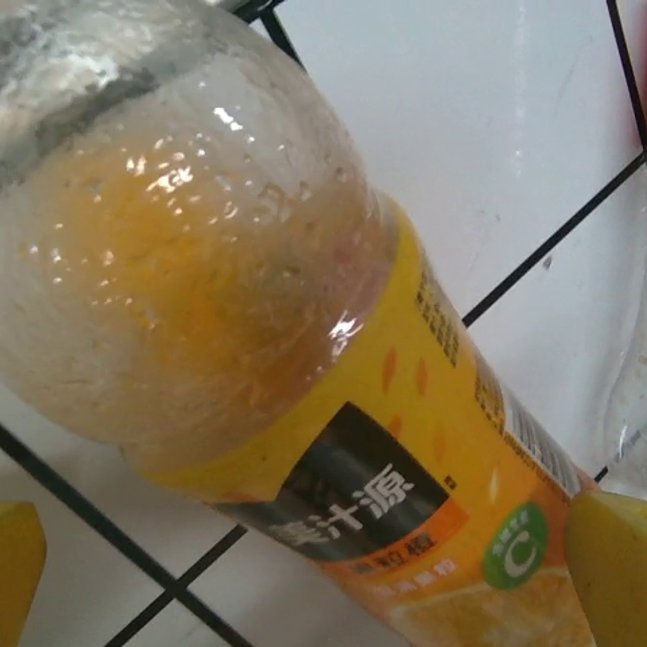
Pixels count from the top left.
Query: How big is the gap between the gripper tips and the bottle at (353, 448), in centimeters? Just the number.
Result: 2.3
